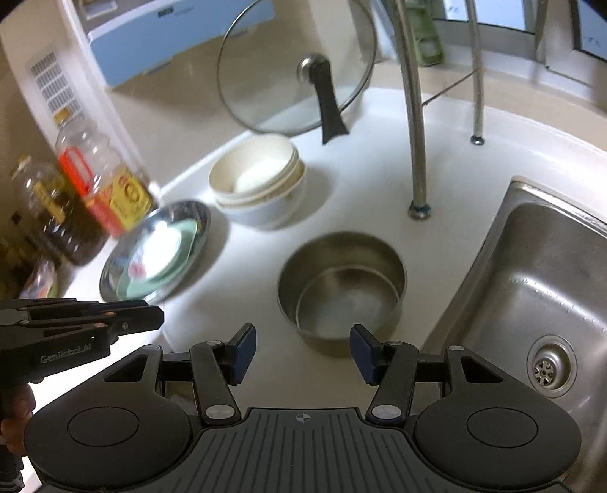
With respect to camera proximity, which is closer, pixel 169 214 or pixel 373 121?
pixel 169 214

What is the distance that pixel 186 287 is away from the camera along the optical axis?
35.6 centimetres

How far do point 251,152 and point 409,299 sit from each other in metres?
0.282

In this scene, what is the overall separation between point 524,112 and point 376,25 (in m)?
0.334

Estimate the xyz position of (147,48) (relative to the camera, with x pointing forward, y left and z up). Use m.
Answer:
(0.263, 0.209, 0.292)

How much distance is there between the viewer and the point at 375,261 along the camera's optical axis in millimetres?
278

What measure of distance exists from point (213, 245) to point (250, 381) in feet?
0.703

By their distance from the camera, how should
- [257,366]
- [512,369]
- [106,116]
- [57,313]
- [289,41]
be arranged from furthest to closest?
[289,41] → [106,116] → [512,369] → [257,366] → [57,313]

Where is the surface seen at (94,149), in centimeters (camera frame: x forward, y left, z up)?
(38.7, 37.4, 20.5)

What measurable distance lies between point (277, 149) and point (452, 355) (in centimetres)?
34.8

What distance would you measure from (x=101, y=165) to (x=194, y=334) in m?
0.365

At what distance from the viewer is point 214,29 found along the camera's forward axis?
0.307 metres

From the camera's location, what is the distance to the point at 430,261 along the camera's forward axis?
28.4 centimetres

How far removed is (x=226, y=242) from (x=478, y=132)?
46.2 centimetres

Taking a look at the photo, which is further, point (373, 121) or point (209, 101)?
point (373, 121)

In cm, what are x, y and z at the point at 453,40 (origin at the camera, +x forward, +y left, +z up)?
(40.0, -32.7, 47.6)

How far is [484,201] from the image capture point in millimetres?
316

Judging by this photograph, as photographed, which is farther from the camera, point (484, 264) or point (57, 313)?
point (484, 264)

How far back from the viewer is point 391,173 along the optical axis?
1.312ft

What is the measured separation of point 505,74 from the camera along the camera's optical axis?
34.2cm

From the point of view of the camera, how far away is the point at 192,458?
4.1 centimetres

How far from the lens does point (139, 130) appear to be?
1.240ft

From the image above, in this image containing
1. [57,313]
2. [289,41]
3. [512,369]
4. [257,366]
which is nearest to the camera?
[57,313]
